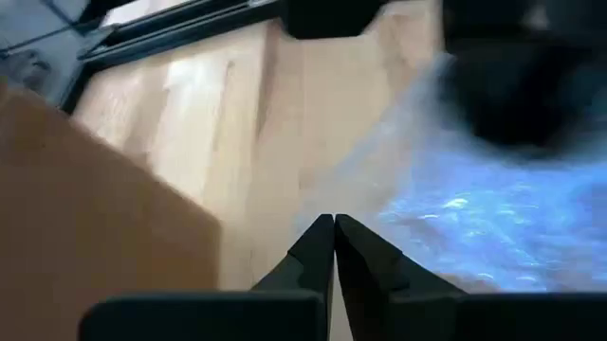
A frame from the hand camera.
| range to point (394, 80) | 316 millimeters |
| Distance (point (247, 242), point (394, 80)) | 217 millimeters |
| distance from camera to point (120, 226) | 176 millimeters |
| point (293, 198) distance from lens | 279 millimeters |
